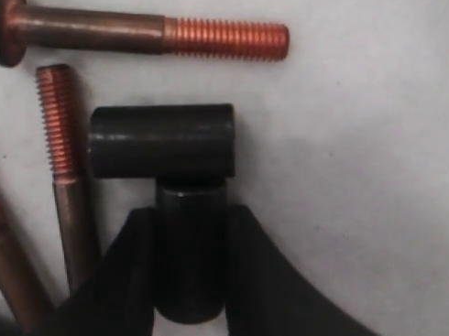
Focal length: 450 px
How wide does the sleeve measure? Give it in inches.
0.6 inches
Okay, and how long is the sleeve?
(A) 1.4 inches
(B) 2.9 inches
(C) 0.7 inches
(A)
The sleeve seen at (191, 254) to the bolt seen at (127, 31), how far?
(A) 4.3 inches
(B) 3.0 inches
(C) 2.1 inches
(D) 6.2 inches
(C)
